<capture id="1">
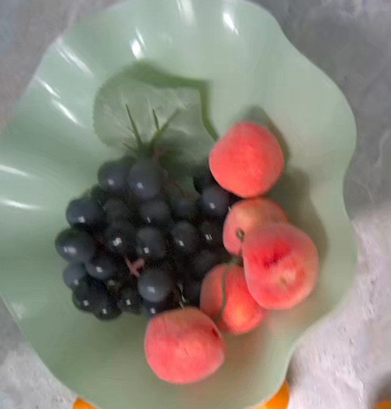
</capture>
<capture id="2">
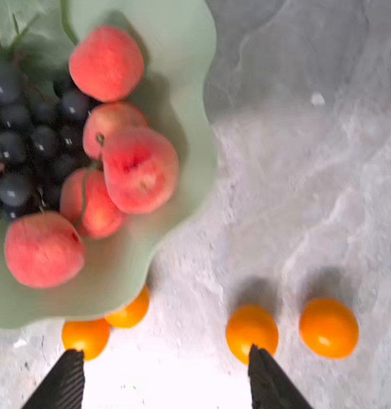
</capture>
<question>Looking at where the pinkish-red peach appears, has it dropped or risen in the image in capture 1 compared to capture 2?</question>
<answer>dropped</answer>
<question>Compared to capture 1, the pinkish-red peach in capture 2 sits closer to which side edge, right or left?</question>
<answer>left</answer>
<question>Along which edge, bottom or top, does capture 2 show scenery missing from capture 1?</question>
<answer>bottom</answer>
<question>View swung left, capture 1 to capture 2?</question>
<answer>no</answer>
